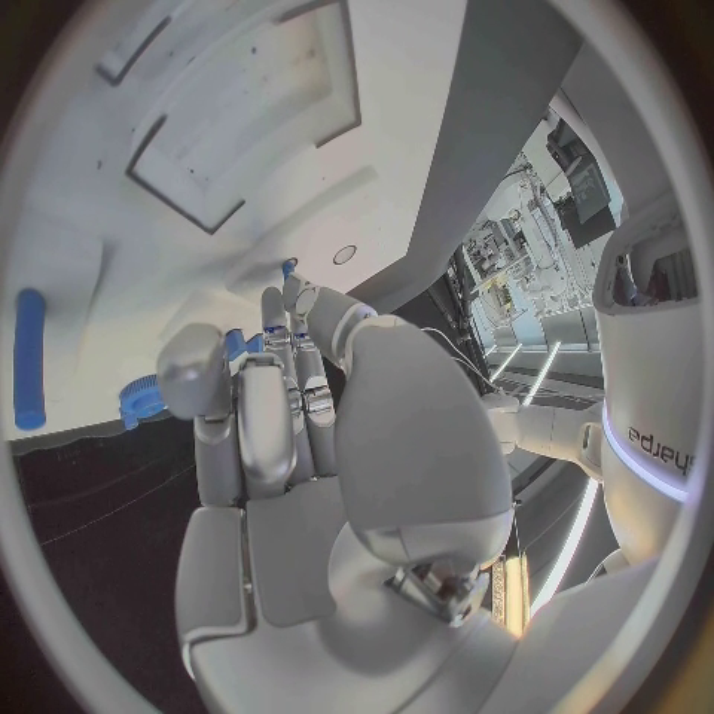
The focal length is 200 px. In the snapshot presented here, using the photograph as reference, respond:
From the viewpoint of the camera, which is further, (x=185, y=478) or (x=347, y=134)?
(x=185, y=478)

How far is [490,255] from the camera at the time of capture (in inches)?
117.98

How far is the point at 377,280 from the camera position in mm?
299

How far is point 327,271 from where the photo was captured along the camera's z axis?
180 millimetres

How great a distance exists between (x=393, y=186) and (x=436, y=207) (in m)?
0.096

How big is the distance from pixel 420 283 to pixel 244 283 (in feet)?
1.553

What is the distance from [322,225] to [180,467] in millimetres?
877

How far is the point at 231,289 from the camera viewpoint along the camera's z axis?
0.400 feet

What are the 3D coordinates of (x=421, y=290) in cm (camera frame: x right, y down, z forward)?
(23.6, -17.3, 62.9)

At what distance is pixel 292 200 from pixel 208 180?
5.2cm

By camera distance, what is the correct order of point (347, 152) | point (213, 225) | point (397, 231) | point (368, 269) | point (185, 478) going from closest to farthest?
point (213, 225), point (347, 152), point (397, 231), point (368, 269), point (185, 478)

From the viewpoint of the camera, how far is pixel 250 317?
0.167m

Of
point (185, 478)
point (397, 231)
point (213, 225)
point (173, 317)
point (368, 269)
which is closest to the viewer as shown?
point (213, 225)

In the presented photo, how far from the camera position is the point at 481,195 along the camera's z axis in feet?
0.679

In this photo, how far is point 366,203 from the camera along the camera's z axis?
0.417 feet

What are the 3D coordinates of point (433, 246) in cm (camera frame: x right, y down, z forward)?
(13.8, -14.6, 29.9)

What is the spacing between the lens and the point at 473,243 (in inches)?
125.23

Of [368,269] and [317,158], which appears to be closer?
[317,158]

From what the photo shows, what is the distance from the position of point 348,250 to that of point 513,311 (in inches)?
162.90

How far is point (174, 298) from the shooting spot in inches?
3.70

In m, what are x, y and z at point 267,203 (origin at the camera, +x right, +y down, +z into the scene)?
(-0.041, -0.060, 0.083)

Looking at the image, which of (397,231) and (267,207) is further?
(397,231)

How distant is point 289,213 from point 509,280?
405.4 centimetres
